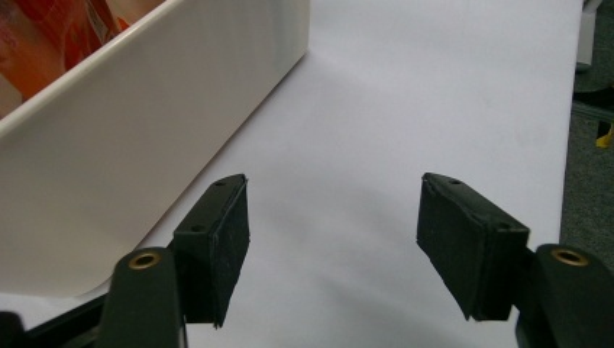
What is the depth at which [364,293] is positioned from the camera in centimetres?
14.2

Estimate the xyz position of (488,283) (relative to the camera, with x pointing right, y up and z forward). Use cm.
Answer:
(4.1, -2.4, 7.0)

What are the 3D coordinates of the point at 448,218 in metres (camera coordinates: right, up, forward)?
(0.039, -0.012, 0.085)

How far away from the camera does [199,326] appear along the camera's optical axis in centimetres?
13.7

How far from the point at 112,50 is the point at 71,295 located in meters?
0.104

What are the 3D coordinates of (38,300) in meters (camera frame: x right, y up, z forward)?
(-0.124, -0.058, 0.145)

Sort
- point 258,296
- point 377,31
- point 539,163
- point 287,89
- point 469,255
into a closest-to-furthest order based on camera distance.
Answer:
point 469,255, point 258,296, point 539,163, point 287,89, point 377,31

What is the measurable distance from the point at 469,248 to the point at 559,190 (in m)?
0.131

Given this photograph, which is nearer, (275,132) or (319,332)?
(319,332)

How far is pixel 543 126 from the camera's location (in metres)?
0.188

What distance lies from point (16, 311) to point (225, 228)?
139 mm

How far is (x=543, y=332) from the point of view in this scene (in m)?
0.059

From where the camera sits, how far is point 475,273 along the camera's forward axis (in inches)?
2.85

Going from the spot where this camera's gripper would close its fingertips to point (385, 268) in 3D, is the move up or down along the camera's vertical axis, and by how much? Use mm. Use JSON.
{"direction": "down", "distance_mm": 36}

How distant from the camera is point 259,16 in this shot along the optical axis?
15.7 centimetres

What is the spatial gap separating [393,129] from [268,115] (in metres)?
0.078

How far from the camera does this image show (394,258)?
149 millimetres

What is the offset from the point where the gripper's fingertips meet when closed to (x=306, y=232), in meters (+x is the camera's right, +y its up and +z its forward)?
(-0.009, -0.021, 0.046)

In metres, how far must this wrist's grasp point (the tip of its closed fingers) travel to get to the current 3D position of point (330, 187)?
0.059

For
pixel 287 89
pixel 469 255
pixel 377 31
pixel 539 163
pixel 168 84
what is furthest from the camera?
pixel 377 31

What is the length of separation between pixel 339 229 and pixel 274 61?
4.22 inches

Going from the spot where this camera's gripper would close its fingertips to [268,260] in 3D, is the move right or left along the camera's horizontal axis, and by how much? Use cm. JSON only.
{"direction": "left", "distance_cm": 2.7}

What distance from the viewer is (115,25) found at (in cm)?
18.5

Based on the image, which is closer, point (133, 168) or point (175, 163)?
point (133, 168)

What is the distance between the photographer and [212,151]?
173mm

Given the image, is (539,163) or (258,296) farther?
(539,163)

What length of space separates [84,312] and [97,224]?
0.236ft
